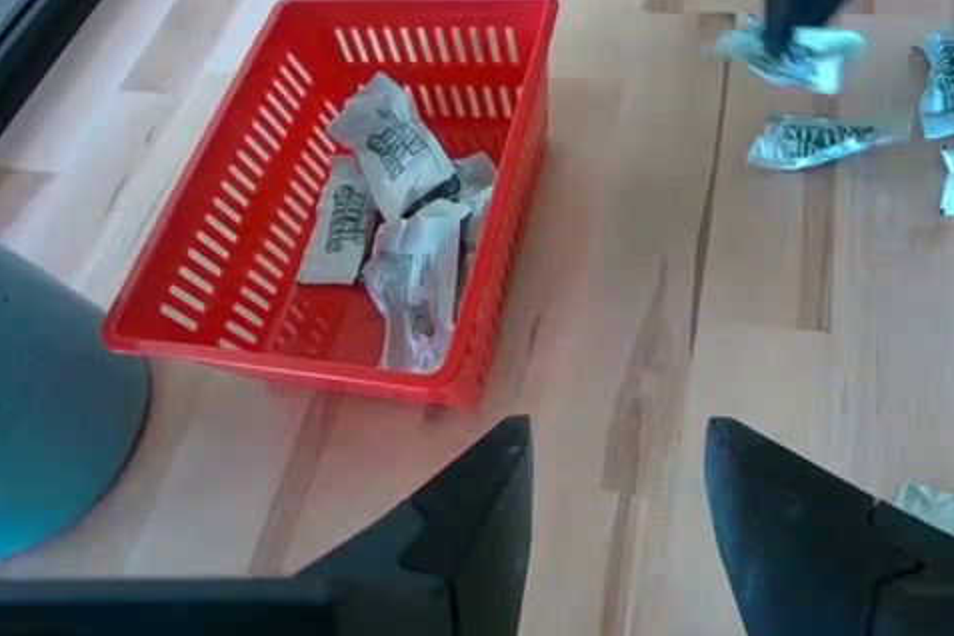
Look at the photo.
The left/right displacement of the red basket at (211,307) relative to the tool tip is 13.0 cm left.
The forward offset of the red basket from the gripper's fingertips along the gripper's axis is 11.3 cm.
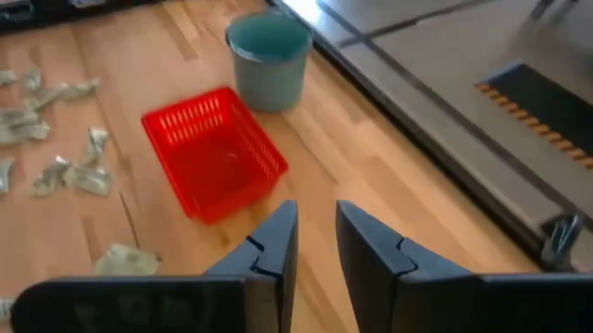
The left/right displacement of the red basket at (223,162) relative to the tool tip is 10.0 cm left.
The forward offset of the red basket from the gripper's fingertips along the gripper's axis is 26.0 cm.
